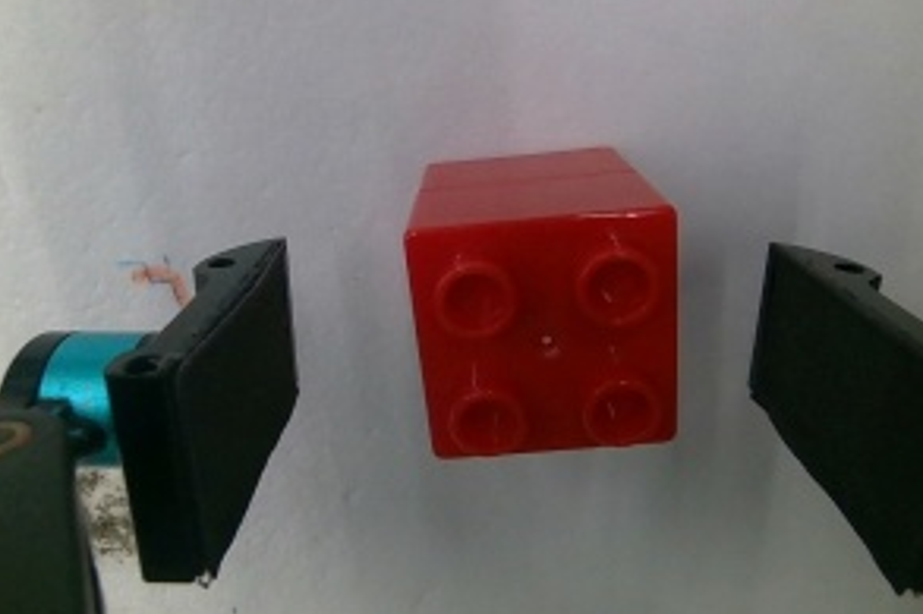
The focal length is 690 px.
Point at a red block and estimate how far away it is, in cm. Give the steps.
Pixel: (543, 231)
Edges: (414, 311), (675, 292)
Size in pixels = √((675 − 414)² + (311 − 292)²) = 262 px
Actual size ≈ 3.0 cm
Distance from the camera = focal length × actual size / size in pixels = 690 × 3.0 / 262 = 7.9 cm
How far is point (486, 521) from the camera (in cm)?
13.6
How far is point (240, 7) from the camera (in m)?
0.109
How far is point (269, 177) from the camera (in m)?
0.115
